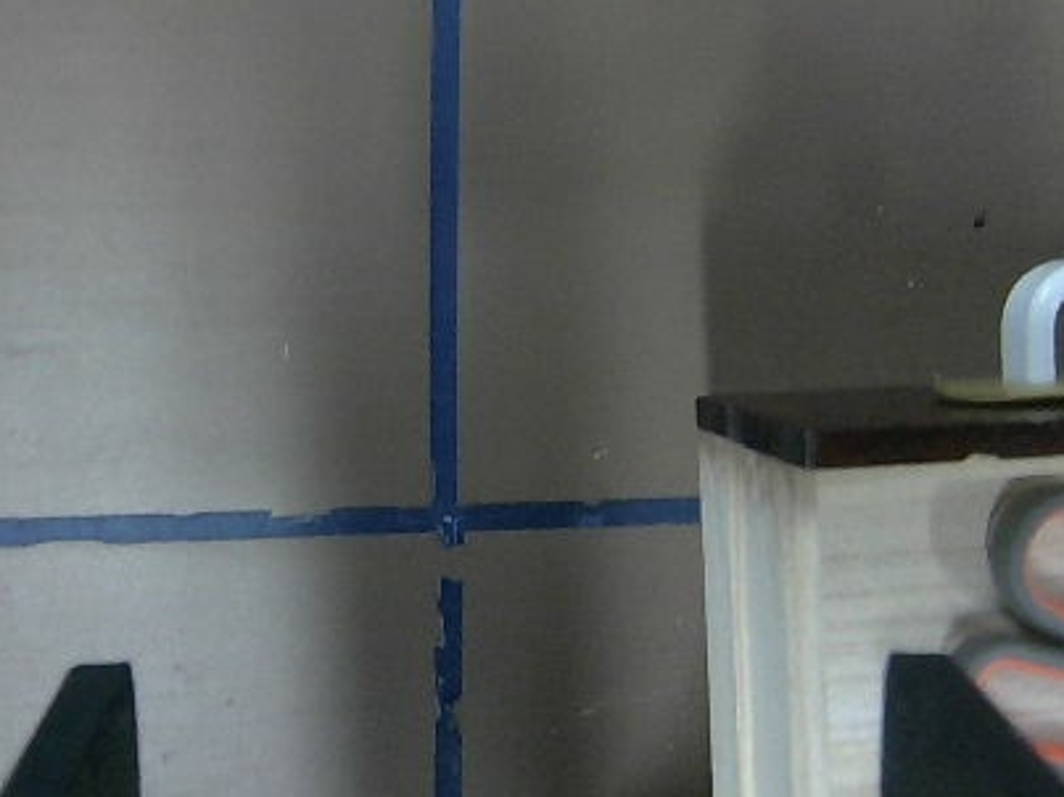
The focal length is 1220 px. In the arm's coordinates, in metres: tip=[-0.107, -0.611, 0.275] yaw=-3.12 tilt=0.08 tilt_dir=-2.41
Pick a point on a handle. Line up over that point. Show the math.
Handle: at (1046, 286)
Where the gripper would land: (399, 369)
Gap right in the picture ≈ 0.158 m
Gap up in the picture ≈ 0.036 m
Picture right, in the arm's axes = (cos(yaw), sin(yaw)) = (cos(-3.12), sin(-3.12)) = (-1.000, -0.022)
Picture up, in the arm's axes = (-sin(yaw), cos(yaw)) = (0.022, -1.000)
Move = gap right * picture right + gap up * picture up = 0.158 * (-1.000, -0.022) + 0.036 * (0.022, -1.000) = (-0.157, -0.039) m
New position = tip + move = (-0.107, -0.611) + (-0.157, -0.039) = (-0.264, -0.650) m
Distance to move = sqrt((-0.157)^2 + (-0.039)^2) = 0.162 m
Lined up before moving (within 0.02 m)? 0.162 >= 0.02, so no
